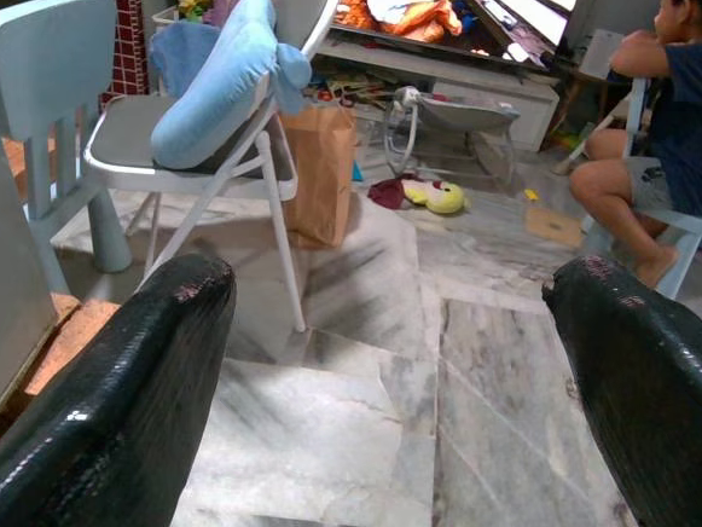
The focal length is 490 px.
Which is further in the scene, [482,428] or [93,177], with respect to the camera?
[482,428]

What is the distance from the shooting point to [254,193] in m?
0.935

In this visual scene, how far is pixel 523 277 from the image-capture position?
151.2cm

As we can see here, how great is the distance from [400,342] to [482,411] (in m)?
0.247

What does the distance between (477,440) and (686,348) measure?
1042 mm

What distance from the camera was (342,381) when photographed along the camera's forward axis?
1.083 metres

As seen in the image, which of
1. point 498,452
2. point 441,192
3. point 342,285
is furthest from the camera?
point 441,192

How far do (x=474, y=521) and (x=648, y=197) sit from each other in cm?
104.3

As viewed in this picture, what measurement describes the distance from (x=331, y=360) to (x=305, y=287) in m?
0.256

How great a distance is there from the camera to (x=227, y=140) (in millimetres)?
868

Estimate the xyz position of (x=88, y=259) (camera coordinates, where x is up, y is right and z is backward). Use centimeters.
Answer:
(1.1, -67.2, -125.9)

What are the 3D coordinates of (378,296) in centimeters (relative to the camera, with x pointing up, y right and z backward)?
(-9.0, 7.5, -132.7)

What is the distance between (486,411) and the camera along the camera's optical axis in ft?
3.552

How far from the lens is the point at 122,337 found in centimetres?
6.7

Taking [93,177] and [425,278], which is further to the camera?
[425,278]

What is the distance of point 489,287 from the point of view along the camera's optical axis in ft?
4.737

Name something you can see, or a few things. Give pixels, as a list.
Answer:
- brown paper bag (320, 184)

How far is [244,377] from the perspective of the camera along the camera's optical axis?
105.1 cm
